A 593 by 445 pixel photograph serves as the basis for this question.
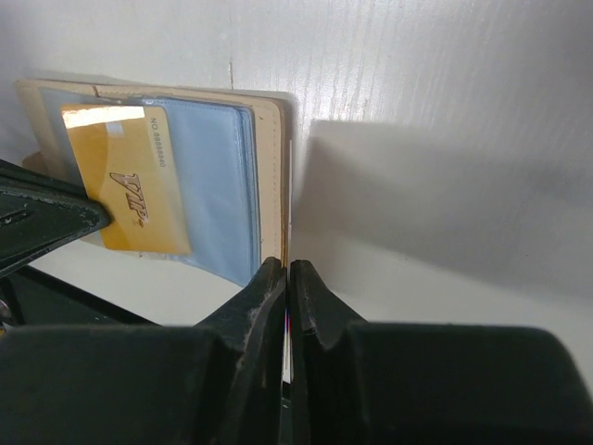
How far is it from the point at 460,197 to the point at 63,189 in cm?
19.9

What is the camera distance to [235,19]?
0.465 ft

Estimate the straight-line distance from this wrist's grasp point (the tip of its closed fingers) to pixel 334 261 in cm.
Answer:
3.7

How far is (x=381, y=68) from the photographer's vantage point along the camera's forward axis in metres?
0.129

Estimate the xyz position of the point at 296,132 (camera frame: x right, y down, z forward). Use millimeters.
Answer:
(1, -37, 154)

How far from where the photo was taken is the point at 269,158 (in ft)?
0.525

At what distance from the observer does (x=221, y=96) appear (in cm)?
15.8

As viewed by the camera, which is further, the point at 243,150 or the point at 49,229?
the point at 49,229

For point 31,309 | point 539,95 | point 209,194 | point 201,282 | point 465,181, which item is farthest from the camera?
point 31,309

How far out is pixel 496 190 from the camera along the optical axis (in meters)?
0.134

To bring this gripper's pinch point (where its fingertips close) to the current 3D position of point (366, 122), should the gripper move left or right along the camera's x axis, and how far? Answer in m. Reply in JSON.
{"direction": "right", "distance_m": 0.031}

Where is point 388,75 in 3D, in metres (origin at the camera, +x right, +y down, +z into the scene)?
(0.034, -0.052, 0.130)

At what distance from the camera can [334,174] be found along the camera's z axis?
0.513 feet

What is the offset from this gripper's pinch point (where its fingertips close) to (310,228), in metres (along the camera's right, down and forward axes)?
(0.011, -0.014, 0.025)

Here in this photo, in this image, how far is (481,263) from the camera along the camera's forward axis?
0.150m

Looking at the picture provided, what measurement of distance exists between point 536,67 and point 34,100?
241 mm

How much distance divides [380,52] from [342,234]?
0.078 m

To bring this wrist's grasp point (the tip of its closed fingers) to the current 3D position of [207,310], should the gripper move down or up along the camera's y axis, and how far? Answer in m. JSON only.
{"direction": "down", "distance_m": 0.041}

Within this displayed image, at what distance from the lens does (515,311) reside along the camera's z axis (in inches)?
6.05

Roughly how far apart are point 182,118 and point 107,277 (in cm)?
16.5

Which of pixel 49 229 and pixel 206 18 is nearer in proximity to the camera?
pixel 206 18

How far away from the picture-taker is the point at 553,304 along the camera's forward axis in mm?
145

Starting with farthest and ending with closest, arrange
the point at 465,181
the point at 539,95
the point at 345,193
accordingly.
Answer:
the point at 345,193 > the point at 465,181 > the point at 539,95

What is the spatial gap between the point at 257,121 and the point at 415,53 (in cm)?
6.6

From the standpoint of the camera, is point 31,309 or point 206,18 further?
point 31,309

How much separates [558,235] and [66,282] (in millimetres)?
346

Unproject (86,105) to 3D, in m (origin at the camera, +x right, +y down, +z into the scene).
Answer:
(-0.101, -0.056, 0.176)
